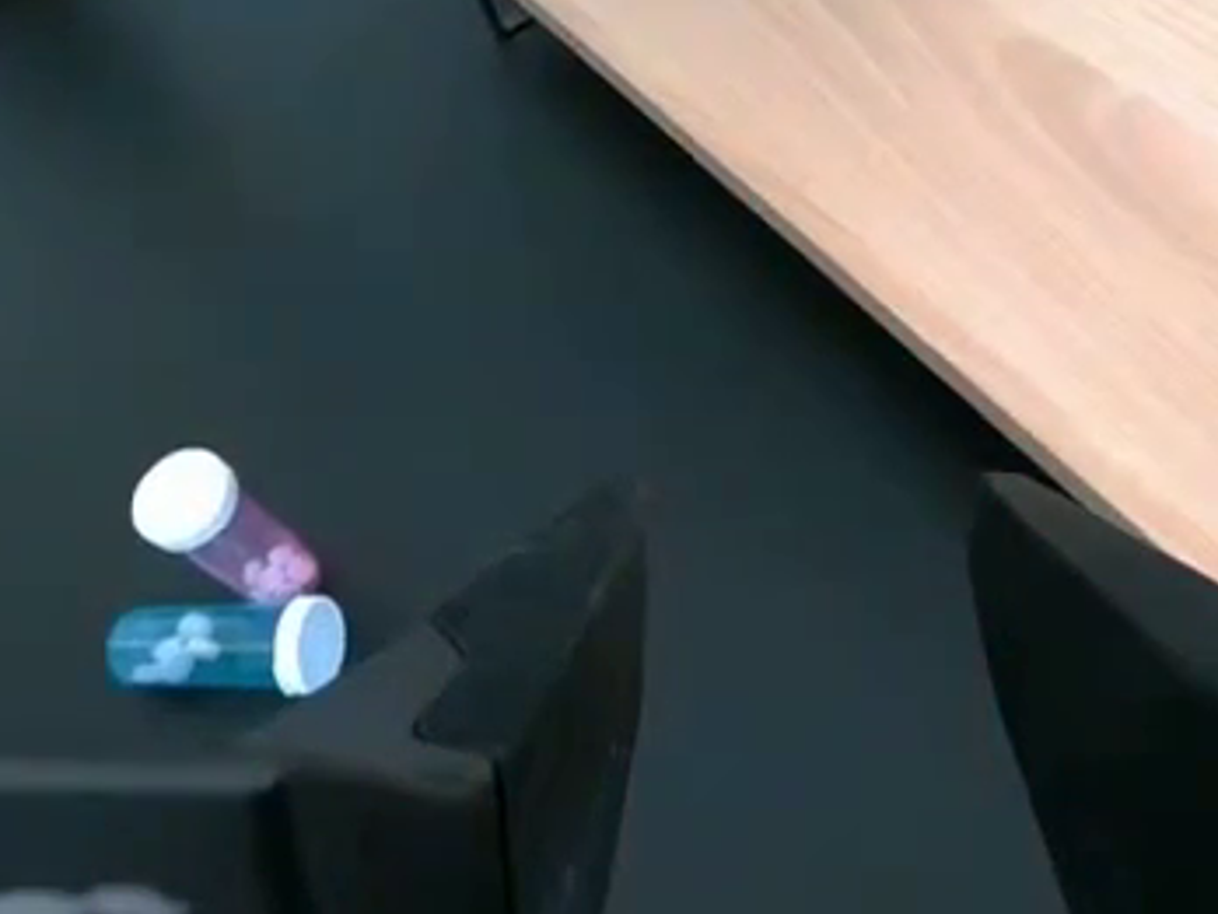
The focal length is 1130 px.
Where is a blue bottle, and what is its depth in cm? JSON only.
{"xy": [222, 646], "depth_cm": 31.2}
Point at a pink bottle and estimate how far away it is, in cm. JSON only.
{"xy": [197, 516], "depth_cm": 28.7}
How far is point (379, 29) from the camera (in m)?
0.476
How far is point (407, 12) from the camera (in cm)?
47.9
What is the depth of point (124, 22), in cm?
51.1
